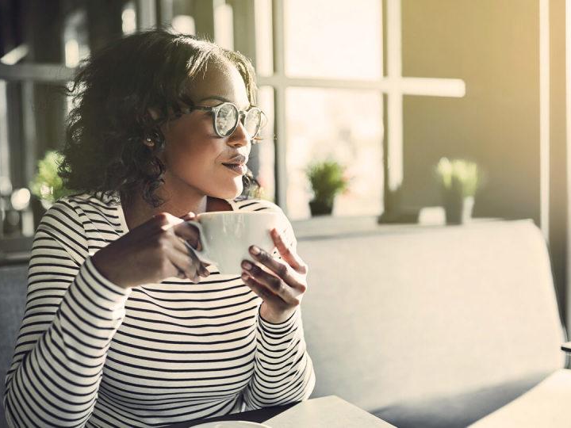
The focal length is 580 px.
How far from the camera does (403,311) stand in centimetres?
186

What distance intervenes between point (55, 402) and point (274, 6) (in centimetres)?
169

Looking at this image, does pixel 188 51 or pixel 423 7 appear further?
pixel 423 7

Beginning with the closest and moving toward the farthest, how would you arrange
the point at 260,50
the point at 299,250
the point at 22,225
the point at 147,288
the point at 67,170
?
the point at 147,288 → the point at 67,170 → the point at 299,250 → the point at 260,50 → the point at 22,225

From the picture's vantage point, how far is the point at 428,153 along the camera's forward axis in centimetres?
262

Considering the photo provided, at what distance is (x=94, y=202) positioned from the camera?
107 centimetres

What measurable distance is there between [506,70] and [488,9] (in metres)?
0.28

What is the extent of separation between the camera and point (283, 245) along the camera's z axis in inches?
28.7

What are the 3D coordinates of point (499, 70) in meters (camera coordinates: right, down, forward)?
(0.92, -0.62, 2.53)

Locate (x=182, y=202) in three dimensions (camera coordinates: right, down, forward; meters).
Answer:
(-0.20, -0.02, 1.09)

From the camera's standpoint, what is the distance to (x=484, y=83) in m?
2.57

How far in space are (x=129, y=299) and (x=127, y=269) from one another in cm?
31

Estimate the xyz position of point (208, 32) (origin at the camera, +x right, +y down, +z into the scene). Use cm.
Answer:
(-33, -79, 252)

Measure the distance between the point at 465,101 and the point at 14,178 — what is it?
17.3 feet

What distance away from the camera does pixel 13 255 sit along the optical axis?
1.61 metres

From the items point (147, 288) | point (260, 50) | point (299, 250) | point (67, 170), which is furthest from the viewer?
point (260, 50)

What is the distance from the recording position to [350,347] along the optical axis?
5.67 feet

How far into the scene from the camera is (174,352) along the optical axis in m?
0.99

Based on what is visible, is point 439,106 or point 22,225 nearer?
point 439,106

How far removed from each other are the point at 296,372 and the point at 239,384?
0.11 m

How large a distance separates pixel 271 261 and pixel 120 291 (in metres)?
0.19

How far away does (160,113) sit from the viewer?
102 cm

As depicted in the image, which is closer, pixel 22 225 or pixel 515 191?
pixel 515 191
